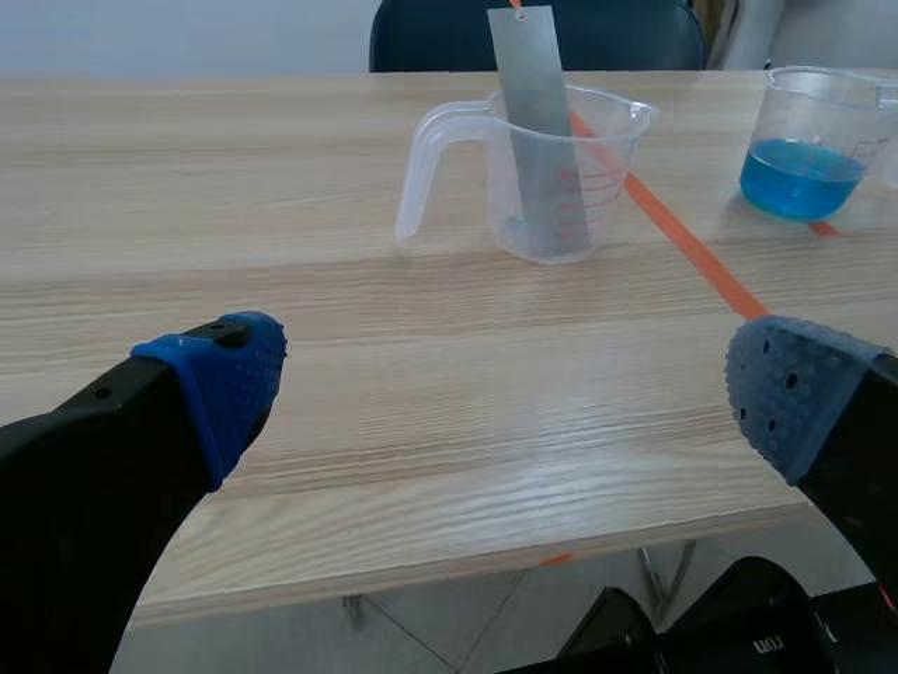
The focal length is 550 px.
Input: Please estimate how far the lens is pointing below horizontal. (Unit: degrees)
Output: 41
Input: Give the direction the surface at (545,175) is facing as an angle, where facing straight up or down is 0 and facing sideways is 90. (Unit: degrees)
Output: 81
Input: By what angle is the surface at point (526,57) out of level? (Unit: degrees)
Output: 54
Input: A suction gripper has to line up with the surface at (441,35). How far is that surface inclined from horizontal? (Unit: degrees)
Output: 60
